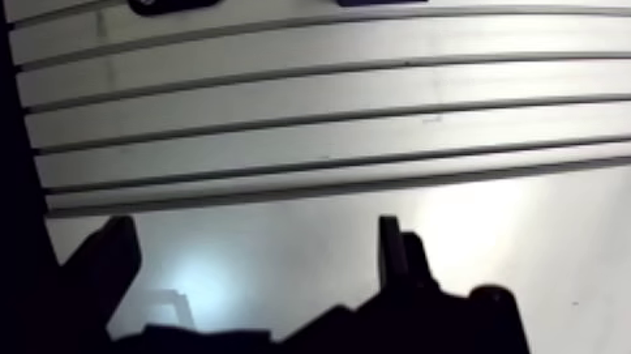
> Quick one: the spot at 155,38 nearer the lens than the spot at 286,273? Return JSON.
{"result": true}
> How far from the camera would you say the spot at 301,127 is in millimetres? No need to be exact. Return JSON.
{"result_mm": 515}
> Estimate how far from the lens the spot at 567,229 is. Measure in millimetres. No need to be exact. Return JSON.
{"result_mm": 541}
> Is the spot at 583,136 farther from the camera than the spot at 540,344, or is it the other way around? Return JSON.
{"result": "spot at 540,344"}
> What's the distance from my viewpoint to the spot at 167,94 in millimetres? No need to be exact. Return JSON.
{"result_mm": 504}
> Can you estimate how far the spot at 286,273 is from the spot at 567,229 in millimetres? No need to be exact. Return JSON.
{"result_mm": 338}
